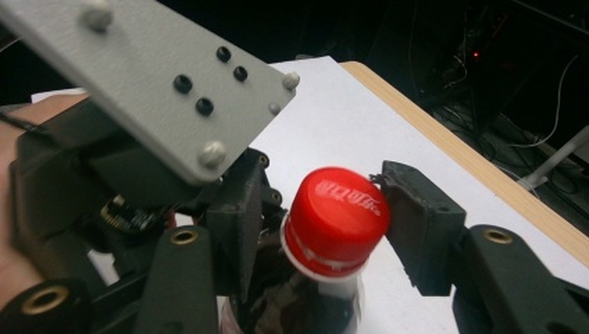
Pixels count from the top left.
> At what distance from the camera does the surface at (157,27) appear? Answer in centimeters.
I'd estimate 6.1 cm.
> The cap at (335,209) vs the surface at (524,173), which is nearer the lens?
The cap at (335,209) is nearer.
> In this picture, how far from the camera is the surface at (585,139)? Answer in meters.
Its depth is about 1.308 m.
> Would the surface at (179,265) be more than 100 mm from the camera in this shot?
no
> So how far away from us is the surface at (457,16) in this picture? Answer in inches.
Close to 52.5 in.
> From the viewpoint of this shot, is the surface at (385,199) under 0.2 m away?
yes
